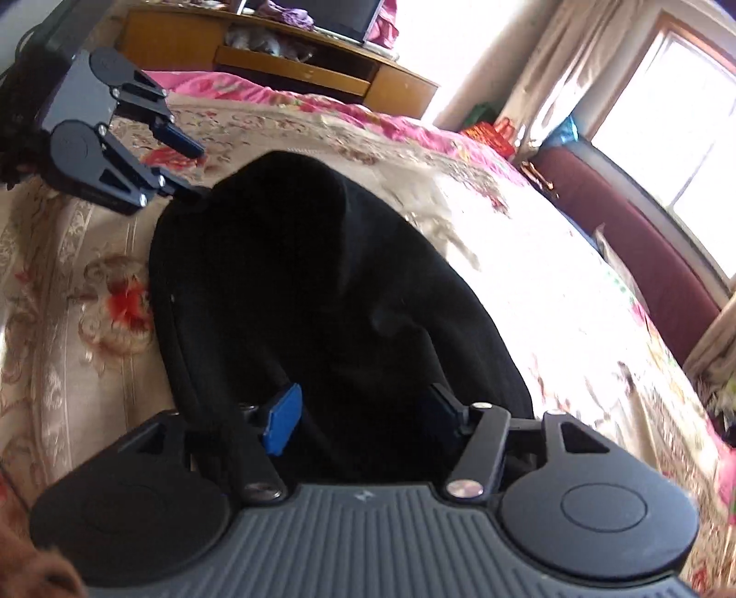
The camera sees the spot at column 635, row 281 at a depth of 1.451 m.
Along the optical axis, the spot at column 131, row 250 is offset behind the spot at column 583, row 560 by 0.184 m.
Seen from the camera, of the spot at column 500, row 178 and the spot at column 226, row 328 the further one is the spot at column 500, row 178.
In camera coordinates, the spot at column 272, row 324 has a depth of 0.165 m.
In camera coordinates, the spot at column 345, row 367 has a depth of 0.149 m.
